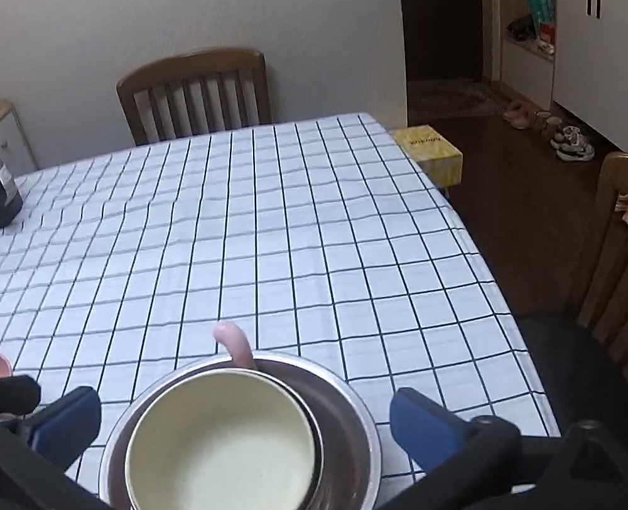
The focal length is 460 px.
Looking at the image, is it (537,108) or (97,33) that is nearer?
(97,33)

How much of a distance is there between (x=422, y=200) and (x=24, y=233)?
0.583 m

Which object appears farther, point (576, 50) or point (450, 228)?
point (576, 50)

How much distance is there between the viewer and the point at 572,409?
66.0cm

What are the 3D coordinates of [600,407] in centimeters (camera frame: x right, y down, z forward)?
(49.4, 24.3, 65.5)

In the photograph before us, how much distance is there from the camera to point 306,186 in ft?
2.095

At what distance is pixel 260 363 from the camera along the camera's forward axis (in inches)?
13.56

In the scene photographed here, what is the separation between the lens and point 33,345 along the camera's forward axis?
1.426 ft

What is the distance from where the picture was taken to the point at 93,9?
1.128 metres

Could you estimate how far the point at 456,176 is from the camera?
142.5 centimetres

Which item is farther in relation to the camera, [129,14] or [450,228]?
[129,14]

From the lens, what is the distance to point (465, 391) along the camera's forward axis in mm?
362

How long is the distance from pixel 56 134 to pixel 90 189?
84.0 centimetres

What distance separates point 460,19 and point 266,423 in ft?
10.456

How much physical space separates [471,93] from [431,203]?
2.657 meters

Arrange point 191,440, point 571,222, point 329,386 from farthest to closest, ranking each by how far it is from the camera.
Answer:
1. point 571,222
2. point 329,386
3. point 191,440

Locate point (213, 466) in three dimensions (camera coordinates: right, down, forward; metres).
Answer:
(-0.063, 0.139, 0.280)

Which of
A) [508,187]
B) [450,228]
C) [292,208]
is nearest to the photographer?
[450,228]

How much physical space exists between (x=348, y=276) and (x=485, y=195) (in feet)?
5.383

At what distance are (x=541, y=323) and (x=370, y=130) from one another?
474 mm

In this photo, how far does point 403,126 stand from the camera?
1.543 meters

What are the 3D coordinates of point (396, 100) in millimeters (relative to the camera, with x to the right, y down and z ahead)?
(282, -510, 1479)

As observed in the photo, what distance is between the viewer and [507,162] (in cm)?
215.9
